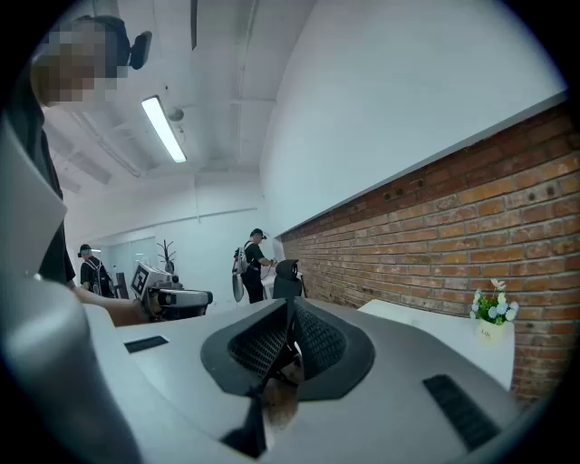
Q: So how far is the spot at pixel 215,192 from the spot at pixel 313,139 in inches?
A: It comes to 99.0 inches.
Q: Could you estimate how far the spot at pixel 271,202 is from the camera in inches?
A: Its depth is about 98.1 inches.
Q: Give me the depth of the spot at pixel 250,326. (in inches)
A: The camera is 2.4 inches from the spot at pixel 250,326.
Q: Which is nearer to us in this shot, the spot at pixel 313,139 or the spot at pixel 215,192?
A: Closer: the spot at pixel 313,139
